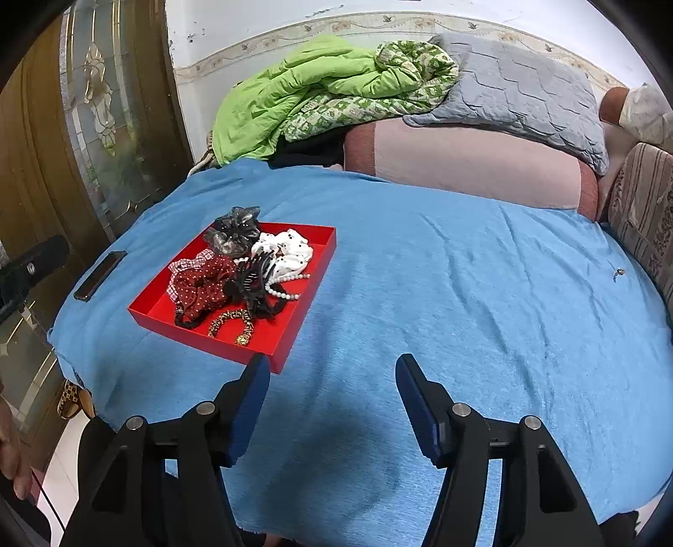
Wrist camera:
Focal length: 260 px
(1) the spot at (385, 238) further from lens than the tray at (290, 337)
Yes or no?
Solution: Yes.
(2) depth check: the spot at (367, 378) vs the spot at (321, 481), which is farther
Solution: The spot at (367, 378).
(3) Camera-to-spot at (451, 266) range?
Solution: 35.1 centimeters.
